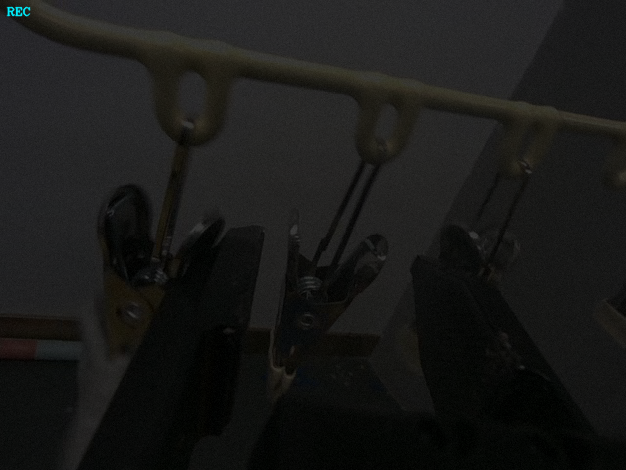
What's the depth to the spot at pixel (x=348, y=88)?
11.6 cm
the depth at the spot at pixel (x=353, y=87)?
11.5 cm
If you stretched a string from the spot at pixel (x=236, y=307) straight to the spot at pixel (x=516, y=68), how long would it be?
95.5 cm
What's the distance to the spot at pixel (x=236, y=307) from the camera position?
7.0 cm
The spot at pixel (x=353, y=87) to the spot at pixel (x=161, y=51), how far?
5.5 cm
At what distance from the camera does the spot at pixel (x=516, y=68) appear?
81.6 cm
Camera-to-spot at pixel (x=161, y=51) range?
10.1 cm
